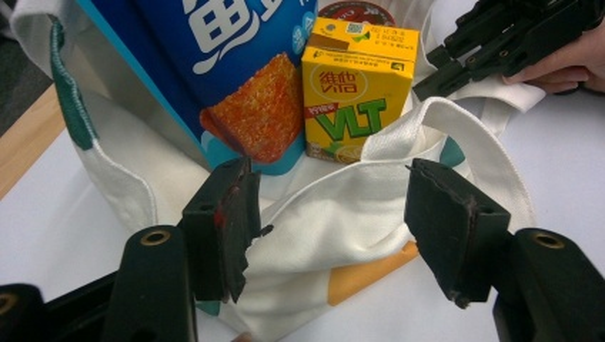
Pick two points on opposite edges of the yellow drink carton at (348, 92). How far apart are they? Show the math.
Real size ≈ 6.2 cm
Opposite edges: (303, 86), (404, 100)
Size in the image = √((404 - 303)² + (100 - 86)²) = 102 px
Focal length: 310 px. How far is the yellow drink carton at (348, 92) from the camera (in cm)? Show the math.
Distance from the camera = focal length · real size / size in the image = 310 · 6.2 / 102 = 18.8 cm
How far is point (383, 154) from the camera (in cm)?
15.2
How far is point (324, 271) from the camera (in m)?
0.195
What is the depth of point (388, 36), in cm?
18.0
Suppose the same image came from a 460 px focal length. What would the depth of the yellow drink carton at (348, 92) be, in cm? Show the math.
Distance from the camera = focal length · real size / size in the image = 460 · 6.2 / 102 = 28.0 cm
